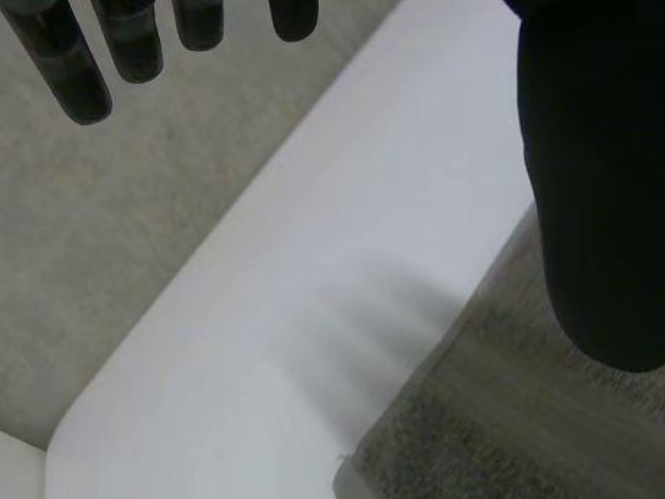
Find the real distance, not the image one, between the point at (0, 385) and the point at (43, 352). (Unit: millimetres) 55mm
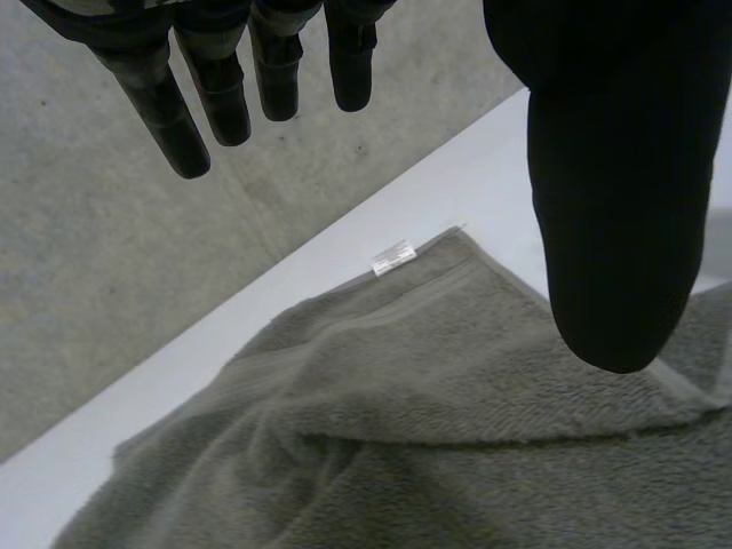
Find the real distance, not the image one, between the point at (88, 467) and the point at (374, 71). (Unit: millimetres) 663mm
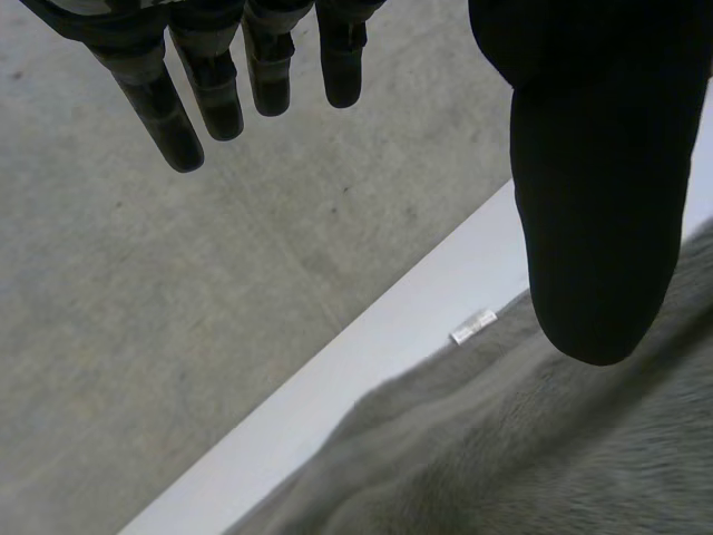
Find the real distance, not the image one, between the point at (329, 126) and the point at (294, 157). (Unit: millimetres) 76mm
